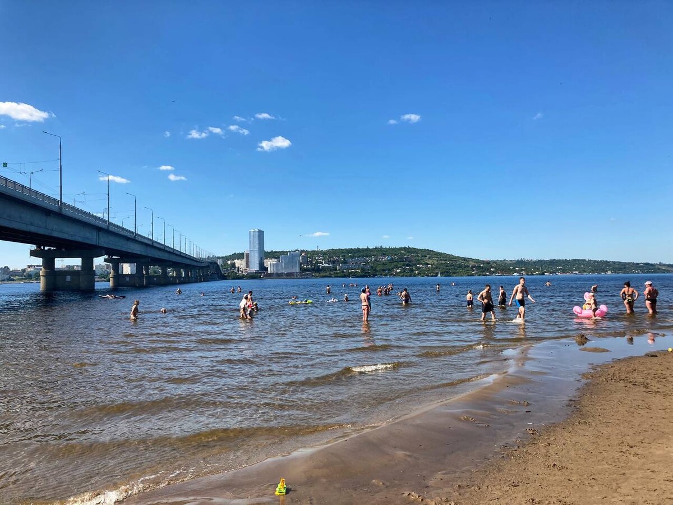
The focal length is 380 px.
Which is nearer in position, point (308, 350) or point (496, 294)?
point (308, 350)

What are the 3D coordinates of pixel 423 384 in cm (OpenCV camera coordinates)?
(218, 329, 940)

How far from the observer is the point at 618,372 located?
9336 millimetres

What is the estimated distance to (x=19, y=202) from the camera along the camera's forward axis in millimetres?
39375

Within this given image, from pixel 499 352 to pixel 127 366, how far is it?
41.1 ft

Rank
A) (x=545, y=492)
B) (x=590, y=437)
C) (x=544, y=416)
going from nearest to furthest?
(x=545, y=492)
(x=590, y=437)
(x=544, y=416)

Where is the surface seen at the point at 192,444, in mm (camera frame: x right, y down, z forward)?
(-2359, 3129, 6141)

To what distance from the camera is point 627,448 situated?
196 inches

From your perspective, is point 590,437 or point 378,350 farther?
point 378,350

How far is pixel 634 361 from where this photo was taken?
10.6 metres

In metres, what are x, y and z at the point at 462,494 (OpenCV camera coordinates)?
(1.35, 2.58, 4.01)

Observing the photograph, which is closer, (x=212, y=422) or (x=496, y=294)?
(x=212, y=422)

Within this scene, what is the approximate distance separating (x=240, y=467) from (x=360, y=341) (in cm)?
1117

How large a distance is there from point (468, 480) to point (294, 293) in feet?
207

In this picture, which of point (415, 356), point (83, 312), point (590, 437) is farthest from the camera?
point (83, 312)

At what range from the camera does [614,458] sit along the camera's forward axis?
4699mm

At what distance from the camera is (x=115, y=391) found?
9.27 metres

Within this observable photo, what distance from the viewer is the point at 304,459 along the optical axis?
507 cm

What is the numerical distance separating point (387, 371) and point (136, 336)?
45.4ft

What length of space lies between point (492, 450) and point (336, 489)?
2321mm

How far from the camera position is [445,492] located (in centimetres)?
407

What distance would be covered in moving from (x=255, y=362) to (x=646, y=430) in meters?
9.96

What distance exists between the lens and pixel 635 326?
60.8 feet
